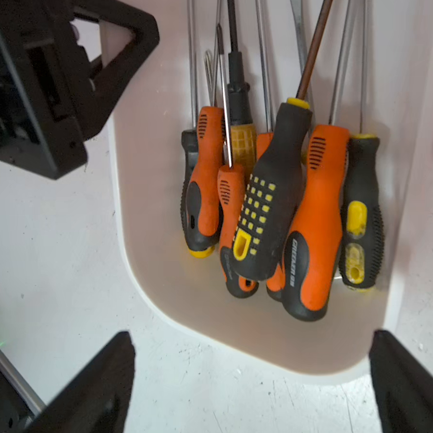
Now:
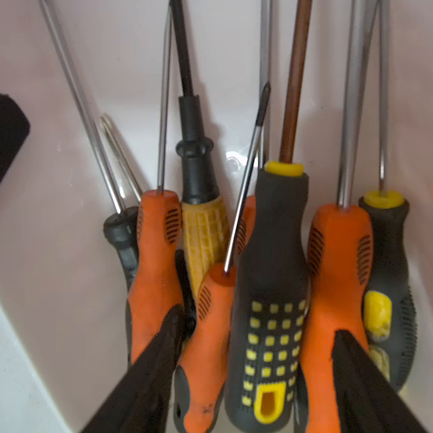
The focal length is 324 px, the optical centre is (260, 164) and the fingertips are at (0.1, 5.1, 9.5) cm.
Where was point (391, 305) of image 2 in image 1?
[366, 211]
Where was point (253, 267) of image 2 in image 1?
[264, 160]
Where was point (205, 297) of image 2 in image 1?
[227, 188]
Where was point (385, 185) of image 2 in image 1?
[363, 126]
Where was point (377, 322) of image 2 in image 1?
[357, 224]
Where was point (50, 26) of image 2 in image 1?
out of view
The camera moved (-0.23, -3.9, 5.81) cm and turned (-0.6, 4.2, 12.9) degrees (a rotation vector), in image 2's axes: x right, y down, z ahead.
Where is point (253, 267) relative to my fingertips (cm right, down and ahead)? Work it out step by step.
Same point in image 1: (264, 160)
Lens distortion: small
Without the rotation = (264, 160) rotated by (0.6, -4.2, -12.9) degrees = (239, 158)
Disparity in y = 158 - 267 = -109 px
Pixels from centre = 158 - 164 = -6 px
Depth = (focal length × move down - pixels from centre × move ahead) / disparity = (324 × (-3.9) - (-6) × 5.81) / (-109) = (-1263.6 - (-34.86)) / (-109) = -1228.74 / (-109) = 11.3 cm
Right of the camera ≈ -0.2 cm
Down from the camera ≈ 3.4 cm
Offset = (right, down, depth) - fingertips = (-0.2, 3.4, 11.3) - (0.1, 5.1, 9.5) = (-0.3, -1.7, 1.8) cm
Is that point where the fingertips would close? no
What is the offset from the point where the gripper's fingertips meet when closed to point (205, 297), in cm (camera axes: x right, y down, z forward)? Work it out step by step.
Same point in image 1: (227, 188)
Lens distortion: small
Without the rotation = (227, 188) rotated by (0.6, -4.2, -12.9) degrees = (209, 194)
Disparity in y = 194 - 297 = -103 px
Pixels from centre = 194 - 164 = 30 px
Depth = (focal length × move down - pixels from centre × move ahead) / disparity = (324 × (-3.9) - 30 × 5.81) / (-103) = (-1263.6 - 174.3) / (-103) = -1437.9 / (-103) = 14.0 cm
Right of the camera ≈ -2.3 cm
Down from the camera ≈ 5.3 cm
Offset = (right, down, depth) - fingertips = (-2.3, 5.3, 14.0) - (0.1, 5.1, 9.5) = (-2.4, 0.2, 4.5) cm
Is that point where the fingertips would close? no
